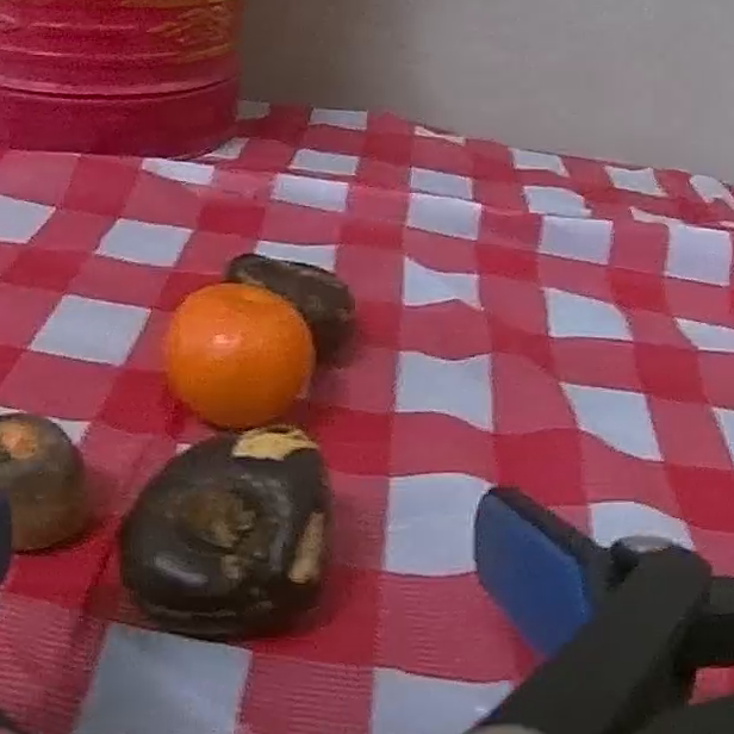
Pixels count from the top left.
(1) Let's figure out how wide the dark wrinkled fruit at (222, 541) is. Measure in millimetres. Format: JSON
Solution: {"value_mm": 43}
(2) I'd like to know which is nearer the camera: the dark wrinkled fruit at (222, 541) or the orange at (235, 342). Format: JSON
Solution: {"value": "dark wrinkled fruit"}
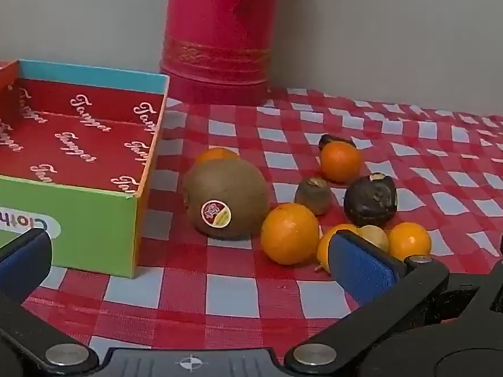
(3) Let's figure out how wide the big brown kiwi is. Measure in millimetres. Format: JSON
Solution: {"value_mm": 58}
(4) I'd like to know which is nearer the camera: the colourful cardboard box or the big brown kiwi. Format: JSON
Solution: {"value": "big brown kiwi"}
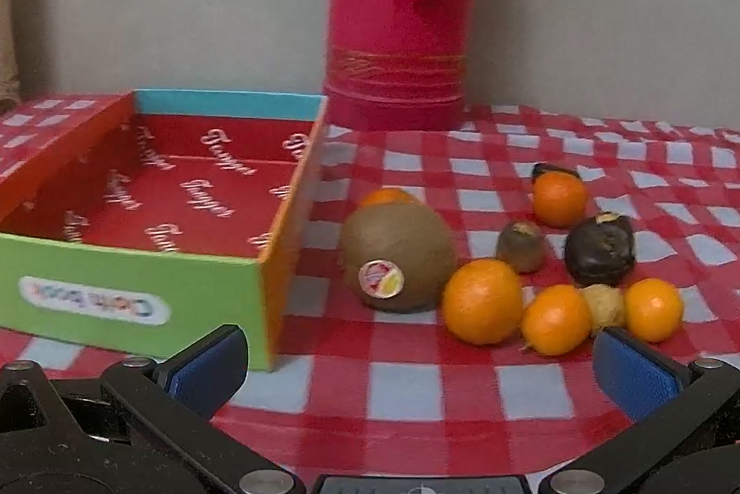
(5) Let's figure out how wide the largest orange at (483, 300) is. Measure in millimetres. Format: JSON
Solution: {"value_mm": 38}
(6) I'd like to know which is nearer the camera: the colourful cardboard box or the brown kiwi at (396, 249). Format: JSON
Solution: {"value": "brown kiwi"}
